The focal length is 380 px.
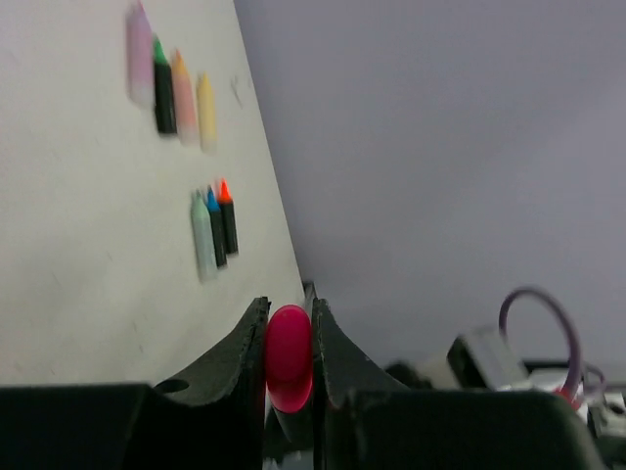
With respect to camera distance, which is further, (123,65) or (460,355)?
(123,65)

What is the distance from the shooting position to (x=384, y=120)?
0.706m

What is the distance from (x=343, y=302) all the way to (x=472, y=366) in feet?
2.183

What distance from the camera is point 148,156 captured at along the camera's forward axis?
36.7 cm

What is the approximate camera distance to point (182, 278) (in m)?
0.402

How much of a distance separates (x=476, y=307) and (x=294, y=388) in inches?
31.71

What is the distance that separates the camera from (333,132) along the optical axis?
0.730 meters

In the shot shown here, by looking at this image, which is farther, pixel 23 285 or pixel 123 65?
pixel 123 65

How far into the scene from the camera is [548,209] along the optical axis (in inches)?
28.18

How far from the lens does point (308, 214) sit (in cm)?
81.1

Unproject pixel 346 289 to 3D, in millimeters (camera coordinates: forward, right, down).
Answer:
(873, 63, 117)

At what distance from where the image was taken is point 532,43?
61.5cm

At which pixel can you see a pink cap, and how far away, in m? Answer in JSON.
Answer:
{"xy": [288, 357], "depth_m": 0.113}

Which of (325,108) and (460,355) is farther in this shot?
(325,108)

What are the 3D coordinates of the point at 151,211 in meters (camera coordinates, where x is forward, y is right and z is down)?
(0.363, -0.161, -0.026)

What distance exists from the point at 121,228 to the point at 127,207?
0.87 inches

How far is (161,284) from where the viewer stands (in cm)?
36.8

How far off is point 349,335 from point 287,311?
2.736 ft
